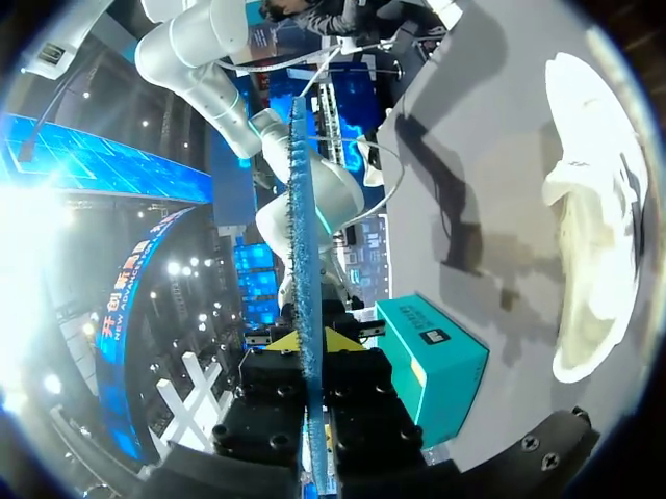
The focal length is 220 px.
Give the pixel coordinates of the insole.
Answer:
(302, 208)

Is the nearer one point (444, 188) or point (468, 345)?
point (468, 345)

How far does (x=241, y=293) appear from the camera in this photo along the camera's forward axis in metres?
6.354

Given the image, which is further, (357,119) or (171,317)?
(171,317)

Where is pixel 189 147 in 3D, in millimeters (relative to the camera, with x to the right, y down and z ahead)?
(-3534, -2650, 4478)

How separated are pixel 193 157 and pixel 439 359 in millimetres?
6263

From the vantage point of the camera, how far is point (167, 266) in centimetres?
403.8

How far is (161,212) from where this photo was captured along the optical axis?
3932 millimetres

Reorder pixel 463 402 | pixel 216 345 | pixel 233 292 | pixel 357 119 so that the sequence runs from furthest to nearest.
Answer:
1. pixel 233 292
2. pixel 216 345
3. pixel 357 119
4. pixel 463 402

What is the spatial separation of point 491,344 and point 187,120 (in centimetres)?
661.7

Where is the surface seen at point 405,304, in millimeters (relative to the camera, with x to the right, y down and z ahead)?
(227, 158, 590)

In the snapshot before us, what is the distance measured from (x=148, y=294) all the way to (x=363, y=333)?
501.2cm

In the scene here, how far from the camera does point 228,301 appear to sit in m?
6.232

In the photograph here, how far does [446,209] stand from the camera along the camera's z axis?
43.4 centimetres

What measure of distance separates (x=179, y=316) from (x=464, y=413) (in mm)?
5617

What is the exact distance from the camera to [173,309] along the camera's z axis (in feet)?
13.399

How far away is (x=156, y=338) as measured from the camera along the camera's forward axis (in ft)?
11.116

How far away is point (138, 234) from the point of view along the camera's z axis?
333.3 cm
